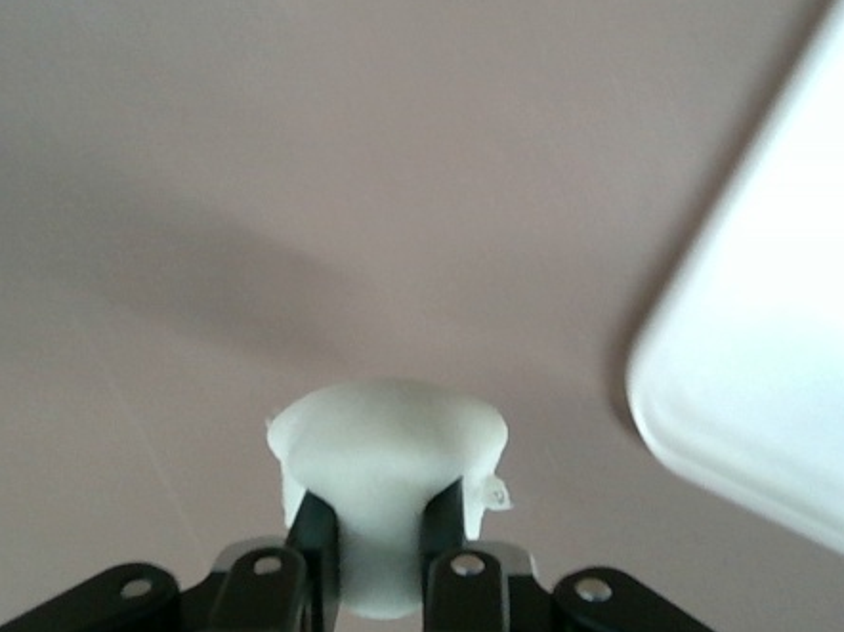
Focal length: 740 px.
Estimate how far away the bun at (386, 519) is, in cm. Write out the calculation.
Real size ≈ 4.5 cm
Edge pixels: (386, 382), (386, 619)
Apparent size = 619 - 382 = 237 px
Depth = focal length * real size / apparent size = 740 * 4.5 / 237 = 14.1 cm
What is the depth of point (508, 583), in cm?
11.7
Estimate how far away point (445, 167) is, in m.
0.251
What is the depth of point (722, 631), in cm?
29.0
